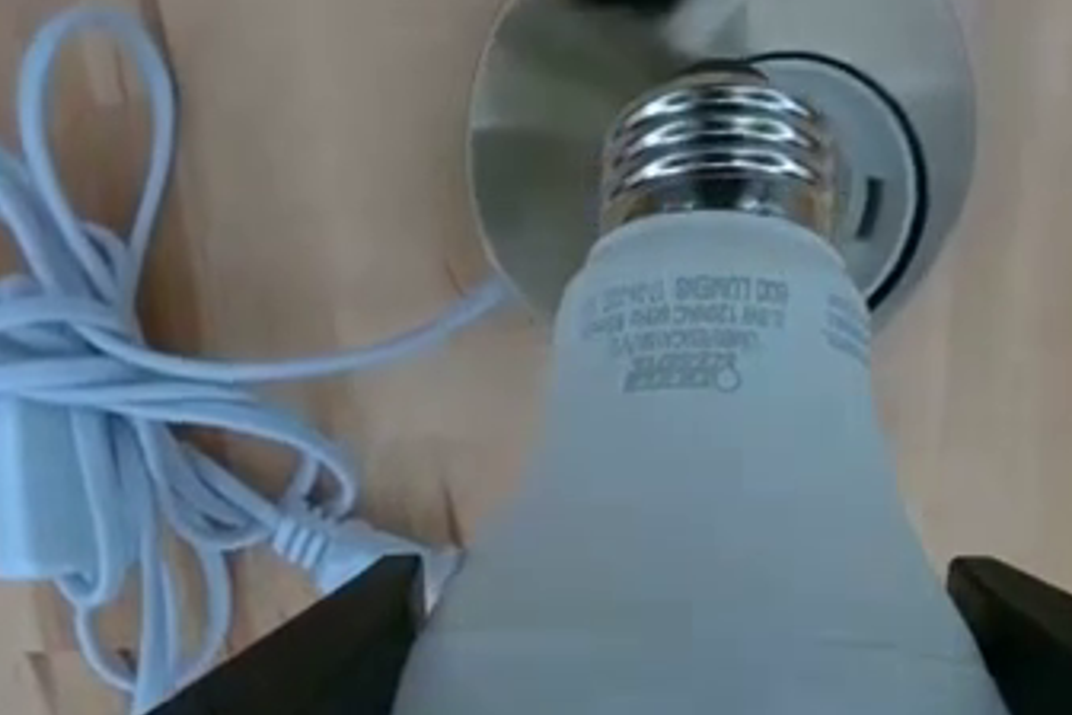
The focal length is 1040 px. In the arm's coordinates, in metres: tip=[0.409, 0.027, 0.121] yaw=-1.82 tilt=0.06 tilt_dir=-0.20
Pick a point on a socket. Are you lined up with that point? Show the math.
Socket: at (882, 180)
Going straight down, the gripper lands at: (701, 591)
Offset right in the picture ≈ 0.045 m
Offset up in the picture ≈ 0.034 m
Picture right, in the arm's axes = (cos(yaw), sin(yaw)) = (cos(-1.82), sin(-1.82)) = (-0.247, -0.969)
Picture up, in the arm's axes = (-sin(yaw), cos(yaw)) = (0.969, -0.247)
Move = offset right · picture right + offset up · picture up = 0.045 · (-0.247, -0.969) + 0.034 · (0.969, -0.247) = (0.022, -0.052) m
Goal = tip + move = (0.409, 0.027) + (0.022, -0.052) = (0.431, -0.025) m
Length of the move = √(0.022² + (-0.052)²) = 0.056 m
Lined up (within 0.02 m)? 0.056 ≥ 0.02, so no
